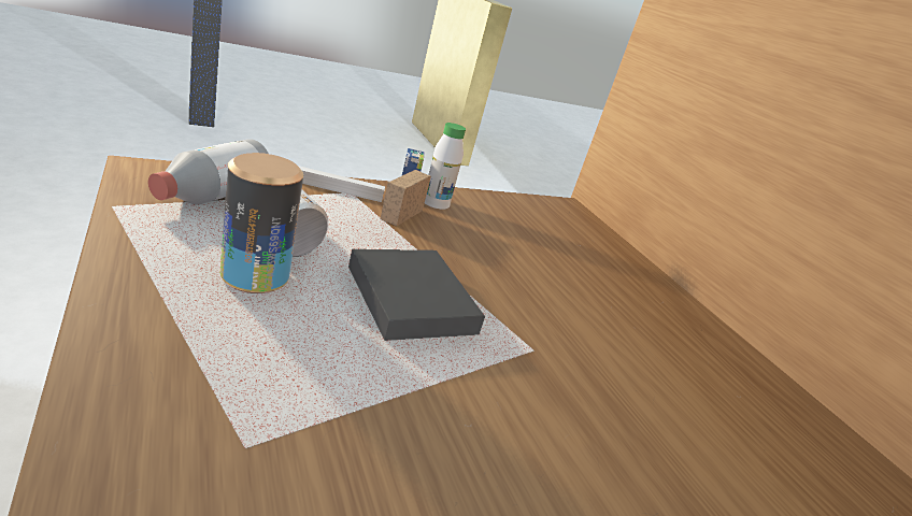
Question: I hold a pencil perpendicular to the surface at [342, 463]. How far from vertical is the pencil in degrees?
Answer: ~0°

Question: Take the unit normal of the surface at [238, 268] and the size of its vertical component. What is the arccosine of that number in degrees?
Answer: ~90°

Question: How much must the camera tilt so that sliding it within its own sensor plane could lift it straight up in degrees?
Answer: ~27°

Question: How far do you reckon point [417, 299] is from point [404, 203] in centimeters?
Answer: ~22 cm

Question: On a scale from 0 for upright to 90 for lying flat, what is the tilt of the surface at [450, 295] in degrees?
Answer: ~90°

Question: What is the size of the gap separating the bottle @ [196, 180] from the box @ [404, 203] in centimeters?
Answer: ~15 cm

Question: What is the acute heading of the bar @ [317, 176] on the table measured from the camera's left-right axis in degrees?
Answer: ~1°

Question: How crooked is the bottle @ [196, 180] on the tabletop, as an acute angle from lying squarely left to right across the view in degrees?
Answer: ~64°

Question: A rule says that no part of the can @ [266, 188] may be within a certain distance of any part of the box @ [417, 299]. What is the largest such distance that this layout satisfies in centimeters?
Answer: ~7 cm

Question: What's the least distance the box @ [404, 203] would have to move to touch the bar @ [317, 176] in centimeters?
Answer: ~3 cm

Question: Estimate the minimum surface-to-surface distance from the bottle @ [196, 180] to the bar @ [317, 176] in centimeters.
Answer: ~6 cm

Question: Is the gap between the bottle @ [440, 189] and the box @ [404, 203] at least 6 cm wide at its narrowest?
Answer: no

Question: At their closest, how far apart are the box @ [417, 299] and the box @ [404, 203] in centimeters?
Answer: ~10 cm

